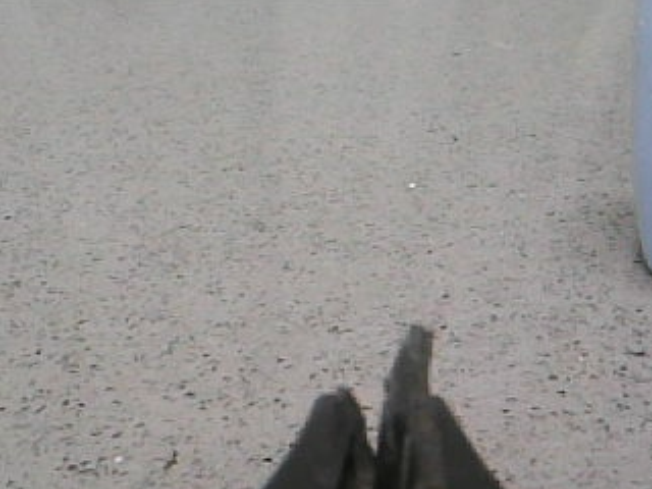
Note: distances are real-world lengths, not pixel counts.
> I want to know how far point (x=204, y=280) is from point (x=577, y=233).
0.137 m
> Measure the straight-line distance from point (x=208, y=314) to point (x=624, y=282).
0.137 m
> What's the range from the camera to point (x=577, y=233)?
0.364 m
